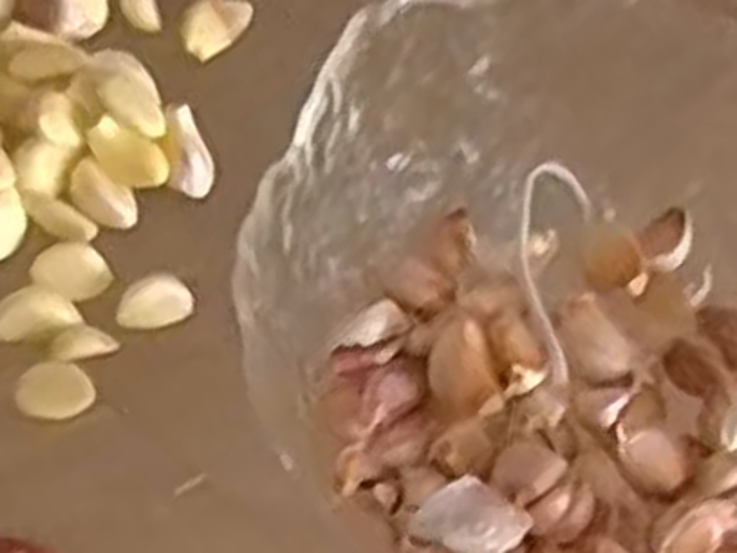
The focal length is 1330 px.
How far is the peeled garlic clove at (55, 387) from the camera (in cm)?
40.9
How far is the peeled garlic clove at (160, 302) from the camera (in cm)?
41.4
